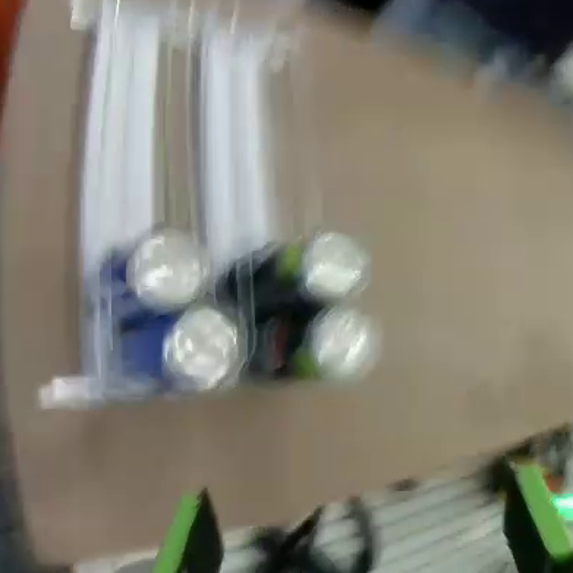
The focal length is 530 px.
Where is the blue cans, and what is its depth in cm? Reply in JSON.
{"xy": [185, 315], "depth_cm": 30.5}
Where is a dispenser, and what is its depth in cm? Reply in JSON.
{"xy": [148, 109], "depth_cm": 43.6}
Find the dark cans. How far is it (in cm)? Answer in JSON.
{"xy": [336, 265], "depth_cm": 37.2}
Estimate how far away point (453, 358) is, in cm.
66.1
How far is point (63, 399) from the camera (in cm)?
37.9
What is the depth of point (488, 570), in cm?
88.0
